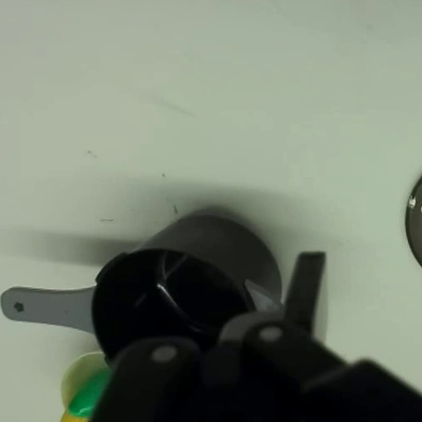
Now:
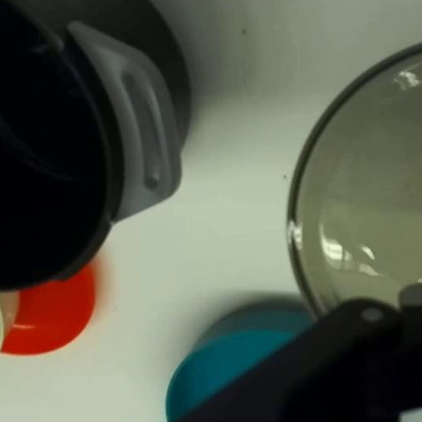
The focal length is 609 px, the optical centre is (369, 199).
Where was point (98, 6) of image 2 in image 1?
[251, 264]
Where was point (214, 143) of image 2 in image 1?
hidden
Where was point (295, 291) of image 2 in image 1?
hidden
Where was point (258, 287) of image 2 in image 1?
hidden
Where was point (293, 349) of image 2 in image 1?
on the gripper
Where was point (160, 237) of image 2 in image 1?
hidden
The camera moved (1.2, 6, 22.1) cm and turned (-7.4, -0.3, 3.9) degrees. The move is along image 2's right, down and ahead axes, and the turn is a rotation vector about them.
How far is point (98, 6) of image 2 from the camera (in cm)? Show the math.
Same point in image 1: (251, 264)
Lens distortion: small
Without the rotation = (251, 264) rotated by (7.4, 0.3, -3.9) degrees = (257, 193)
Disparity in y = 193 − 6 = 187 px
Pixels from centre = 193 − 199 = -6 px
Depth = (focal length × move down − pixels from centre × move ahead) ÷ disparity = (609 × 6 − (-6) × 22.1) ÷ 187 = (3654 − (-132.6)) ÷ 187 = 3786.6 ÷ 187 = 20.2 cm
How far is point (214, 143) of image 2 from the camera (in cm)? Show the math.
Same point in image 1: hidden, so can't triangulate
Estimated depth ≈ 27.5 cm
